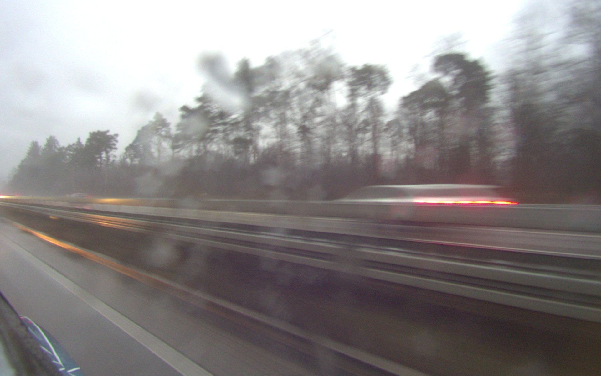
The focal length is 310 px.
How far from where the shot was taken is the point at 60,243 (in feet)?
30.2

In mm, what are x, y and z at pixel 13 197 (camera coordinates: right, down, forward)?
(-21646, 788, 23940)

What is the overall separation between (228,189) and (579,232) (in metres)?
51.8

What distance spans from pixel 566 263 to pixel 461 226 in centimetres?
95

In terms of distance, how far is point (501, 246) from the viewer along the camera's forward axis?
3209mm

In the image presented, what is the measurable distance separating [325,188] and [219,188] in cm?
2492

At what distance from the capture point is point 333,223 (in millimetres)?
4025

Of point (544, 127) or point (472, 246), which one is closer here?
point (472, 246)

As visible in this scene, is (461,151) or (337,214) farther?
(461,151)

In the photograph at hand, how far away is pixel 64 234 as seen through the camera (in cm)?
982

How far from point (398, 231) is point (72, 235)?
10391 millimetres

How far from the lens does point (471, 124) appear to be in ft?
90.9

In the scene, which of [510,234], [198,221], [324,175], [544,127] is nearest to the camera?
[510,234]

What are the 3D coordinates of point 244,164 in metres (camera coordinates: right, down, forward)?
(-8.23, -3.45, 49.69)

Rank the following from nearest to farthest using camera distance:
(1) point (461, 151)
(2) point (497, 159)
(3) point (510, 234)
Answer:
(3) point (510, 234) → (2) point (497, 159) → (1) point (461, 151)

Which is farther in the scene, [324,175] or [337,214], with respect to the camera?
[324,175]

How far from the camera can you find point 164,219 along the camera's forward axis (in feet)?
27.2

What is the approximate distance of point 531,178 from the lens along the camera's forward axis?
8.31 metres

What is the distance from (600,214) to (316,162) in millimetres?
35314

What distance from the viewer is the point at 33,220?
1603 centimetres

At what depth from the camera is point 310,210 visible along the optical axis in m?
4.32

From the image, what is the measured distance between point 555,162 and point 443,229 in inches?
276

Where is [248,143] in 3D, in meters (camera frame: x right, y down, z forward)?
(-6.84, -6.11, 44.79)
